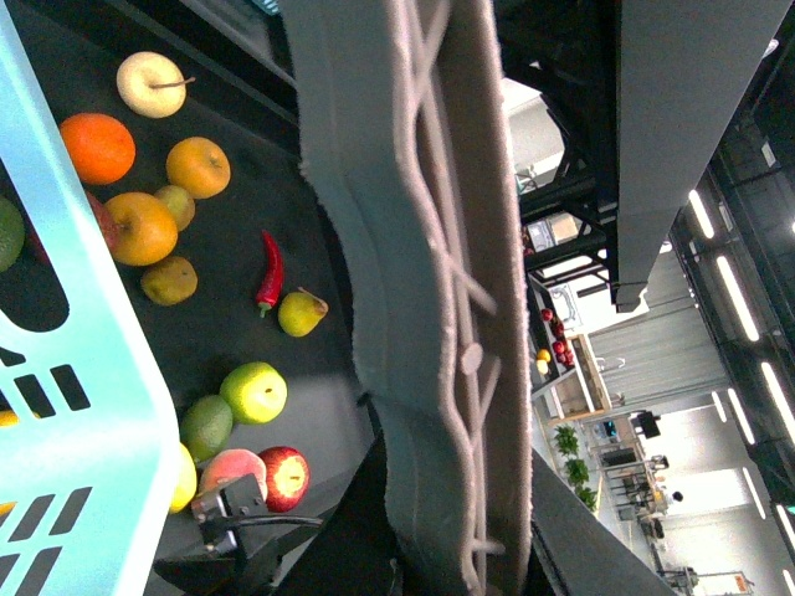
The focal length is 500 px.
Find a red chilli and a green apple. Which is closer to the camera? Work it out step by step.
Red chilli: pixel (270, 272), depth ~ 79.9 cm
Green apple: pixel (254, 390), depth ~ 61.9 cm
Compare the depths: 61.9 < 79.9
Closer to the camera: green apple
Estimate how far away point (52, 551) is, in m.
0.193
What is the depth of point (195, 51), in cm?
72.2
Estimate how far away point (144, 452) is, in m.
0.214
